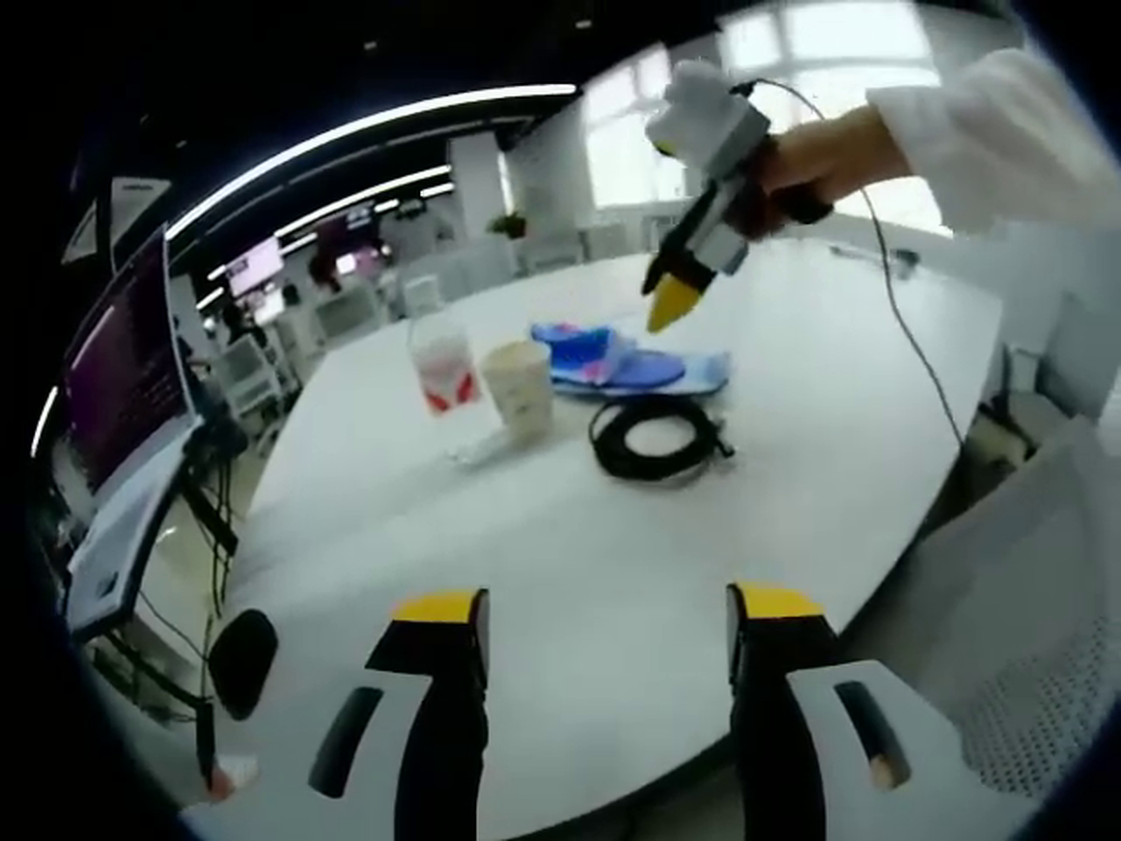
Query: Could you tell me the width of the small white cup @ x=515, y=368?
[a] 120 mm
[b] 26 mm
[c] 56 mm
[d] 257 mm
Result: c
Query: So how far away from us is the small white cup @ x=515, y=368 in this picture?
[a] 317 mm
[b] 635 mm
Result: a
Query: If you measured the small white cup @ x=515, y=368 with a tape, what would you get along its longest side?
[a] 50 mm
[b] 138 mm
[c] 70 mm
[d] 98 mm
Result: d
